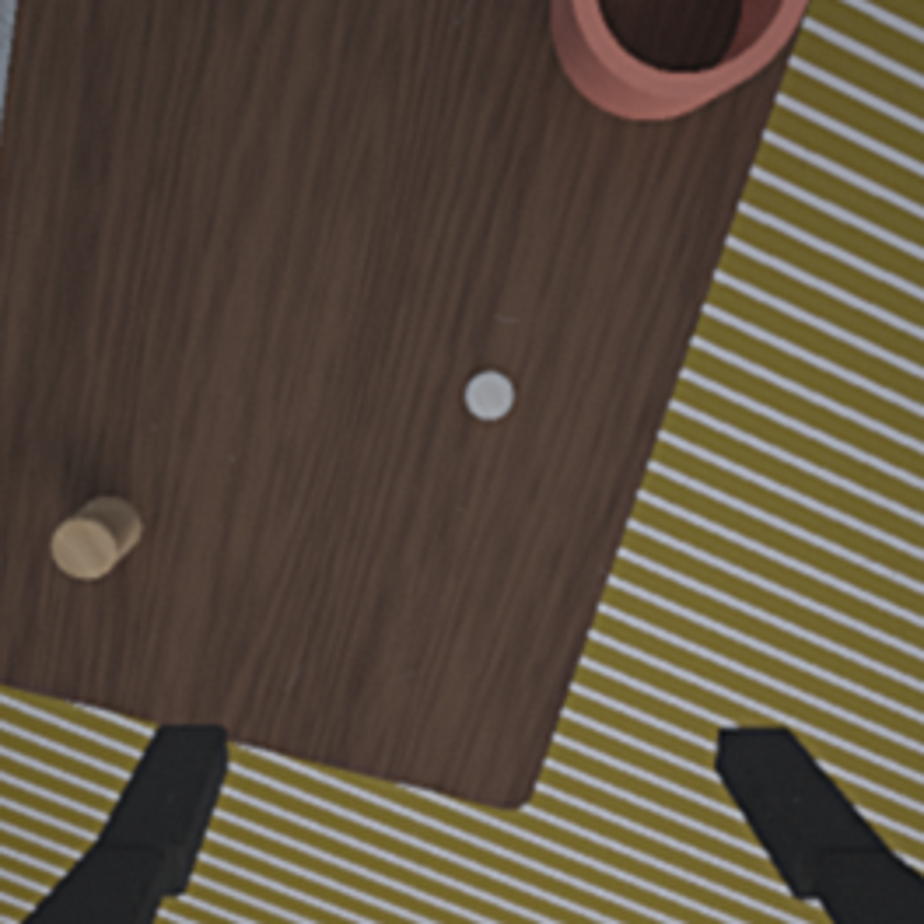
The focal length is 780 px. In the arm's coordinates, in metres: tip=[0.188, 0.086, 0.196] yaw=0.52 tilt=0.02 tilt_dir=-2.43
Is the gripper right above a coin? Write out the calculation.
Coin: at (488, 397)
Going straight down, the gripper lands at: (434, 410)
Offset right in the image ≈ 0.027 m
Offset up in the image ≈ 0.007 m
Image right, in the arm's axes = (cos(yaw), sin(yaw)) = (cos(0.52), sin(0.52)) = (0.868, 0.497)
Image up, in the arm's axes = (-sin(yaw), cos(yaw)) = (-0.497, 0.868)
Move = offset right × image right + offset up × image up = 0.027 × (0.868, 0.497) + 0.007 × (-0.497, 0.868) = (0.020, 0.019) m
New position = tip + move = (0.188, 0.086) + (0.020, 0.019) = (0.208, 0.105) m
Distance to move = √(0.020² + 0.019²) = 0.028 m
Lined up (within 0.02 m)? 0.028 ≥ 0.02, so no
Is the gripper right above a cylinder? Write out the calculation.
Cylinder: at (96, 537)
Going straight down, the gripper lands at: (434, 410)
Offset right in the image ≈ -0.162 m
Offset up in the image ≈ -0.056 m
Image right, in the arm's axes = (cos(yaw), sin(yaw)) = (cos(0.52), sin(0.52)) = (0.868, 0.497)
Image up, in the arm's axes = (-sin(yaw), cos(yaw)) = (-0.497, 0.868)
Move = offset right × image right + offset up × image up = -0.162 × (0.868, 0.497) + (-0.056) × (-0.497, 0.868) = (-0.113, -0.129) m
New position = tip + move = (0.188, 0.086) + (-0.113, -0.129) = (0.075, -0.043) m
Distance to move = √((-0.113)² + (-0.129)²) = 0.171 m
Lined up (within 0.02 m)? 0.171 ≥ 0.02, so no
